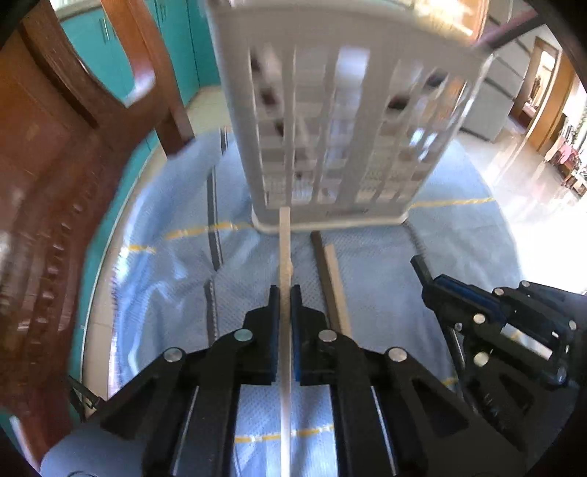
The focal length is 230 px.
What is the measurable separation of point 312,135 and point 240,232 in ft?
0.344

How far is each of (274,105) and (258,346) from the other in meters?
0.095

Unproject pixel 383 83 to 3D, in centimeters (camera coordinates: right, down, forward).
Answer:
(4.1, -6.2, 6.9)

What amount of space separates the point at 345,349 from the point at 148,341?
13.1 centimetres

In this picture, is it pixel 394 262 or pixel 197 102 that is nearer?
pixel 394 262

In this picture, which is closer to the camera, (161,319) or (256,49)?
(256,49)

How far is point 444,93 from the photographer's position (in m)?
0.068

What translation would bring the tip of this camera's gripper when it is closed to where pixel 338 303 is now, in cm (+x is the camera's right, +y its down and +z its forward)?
(3.9, 1.2, 2.1)

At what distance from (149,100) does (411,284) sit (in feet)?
0.894

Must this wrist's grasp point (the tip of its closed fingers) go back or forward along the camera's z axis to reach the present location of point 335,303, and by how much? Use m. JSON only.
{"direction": "forward", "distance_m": 0.022}

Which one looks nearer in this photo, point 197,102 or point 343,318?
point 343,318

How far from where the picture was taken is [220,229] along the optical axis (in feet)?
0.582

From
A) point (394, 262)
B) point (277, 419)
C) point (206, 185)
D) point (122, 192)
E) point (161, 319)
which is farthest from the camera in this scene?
point (122, 192)

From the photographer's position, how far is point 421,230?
0.602 feet

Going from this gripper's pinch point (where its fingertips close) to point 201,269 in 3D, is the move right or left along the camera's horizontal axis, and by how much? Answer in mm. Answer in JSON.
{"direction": "left", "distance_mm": 61}

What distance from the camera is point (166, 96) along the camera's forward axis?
164 mm

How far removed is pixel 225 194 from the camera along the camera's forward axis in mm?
194

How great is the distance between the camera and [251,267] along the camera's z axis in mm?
164

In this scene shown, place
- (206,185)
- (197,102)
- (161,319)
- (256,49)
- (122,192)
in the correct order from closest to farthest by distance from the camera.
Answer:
(256,49), (161,319), (206,185), (122,192), (197,102)

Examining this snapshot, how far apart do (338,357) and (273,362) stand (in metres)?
0.023

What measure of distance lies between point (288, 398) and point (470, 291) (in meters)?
0.127

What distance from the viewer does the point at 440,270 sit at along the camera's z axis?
162 millimetres

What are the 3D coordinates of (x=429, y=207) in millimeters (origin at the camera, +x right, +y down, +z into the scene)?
(150, -31, 197)

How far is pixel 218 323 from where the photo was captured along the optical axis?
0.142 meters

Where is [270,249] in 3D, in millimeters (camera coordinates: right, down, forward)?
(-11, 9, 174)

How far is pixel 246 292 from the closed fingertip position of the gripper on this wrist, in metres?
0.035

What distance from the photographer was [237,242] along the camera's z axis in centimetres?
17.3
